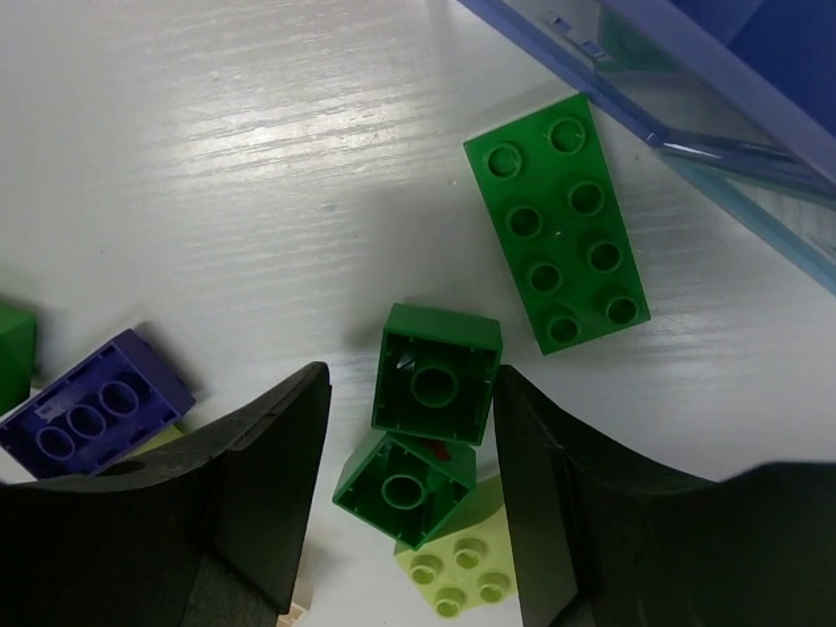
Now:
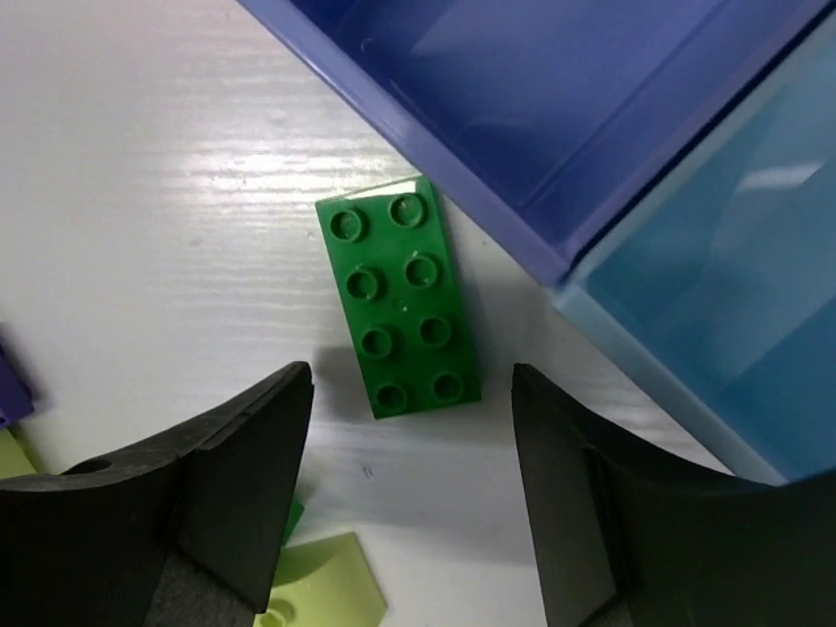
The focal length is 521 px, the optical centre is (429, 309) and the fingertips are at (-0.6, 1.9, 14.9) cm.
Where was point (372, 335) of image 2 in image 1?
[540, 271]
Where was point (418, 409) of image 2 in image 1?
[592, 337]
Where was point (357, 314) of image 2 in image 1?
[521, 252]
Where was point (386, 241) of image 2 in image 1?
[547, 171]
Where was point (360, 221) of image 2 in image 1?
[519, 154]
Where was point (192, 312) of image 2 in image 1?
[337, 280]
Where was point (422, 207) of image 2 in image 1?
[583, 128]
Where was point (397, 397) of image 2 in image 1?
[570, 329]
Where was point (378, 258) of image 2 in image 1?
[540, 191]
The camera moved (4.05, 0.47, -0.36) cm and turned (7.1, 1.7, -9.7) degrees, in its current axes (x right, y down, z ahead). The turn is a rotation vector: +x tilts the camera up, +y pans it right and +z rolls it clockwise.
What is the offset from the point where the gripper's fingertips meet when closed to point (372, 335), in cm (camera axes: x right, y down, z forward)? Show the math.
In image 1: (540, 271)
Lens distortion: small
Without the rotation = (540, 271) rotated by (-7.1, -1.7, 9.7) degrees = (523, 353)
Parallax in x = 523 - 372 = 151 px
Pixels from centre = 523 - 429 = 94 px
Depth = (focal length · move right - pixels from centre · move ahead) / parallax = (521 · 4.05 - 94 · (-0.36)) / 151 = (2110.05 - (-33.84)) / 151 = 2143.89 / 151 = 14.2 cm
Right of the camera = (x - centre x) · depth / focal length = (372 - 429) · 14.2 / 521 = -1.6 cm
Down from the camera = (y - centre y) · depth / focal length = (335 - 309) · 14.2 / 521 = 0.7 cm
From the fingertips = (right, down, depth) - fingertips = (-1.6, 0.7, 14.2) - (-0.6, 1.9, 14.9) = (-1.0, -1.2, -0.7) cm
Between the fingers? maybe
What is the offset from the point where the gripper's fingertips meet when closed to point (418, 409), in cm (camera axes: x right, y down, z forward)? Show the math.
In image 1: (592, 337)
Lens distortion: small
Without the rotation = (592, 337) rotated by (-7.1, -1.7, 9.7) degrees = (565, 428)
Parallax in x = 565 - 418 = 147 px
Pixels from centre = 565 - 429 = 136 px
Depth = (focal length · move right - pixels from centre · move ahead) / parallax = (521 · 4.05 - 136 · (-0.36)) / 147 = (2110.05 - (-48.96)) / 147 = 2159.01 / 147 = 14.7 cm
Right of the camera = (x - centre x) · depth / focal length = (418 - 429) · 14.7 / 521 = -0.3 cm
Down from the camera = (y - centre y) · depth / focal length = (409 - 309) · 14.7 / 521 = 2.8 cm
From the fingertips = (right, down, depth) - fingertips = (-0.3, 2.8, 14.7) - (-0.6, 1.9, 14.9) = (0.3, 0.9, -0.2) cm
Between the fingers? yes
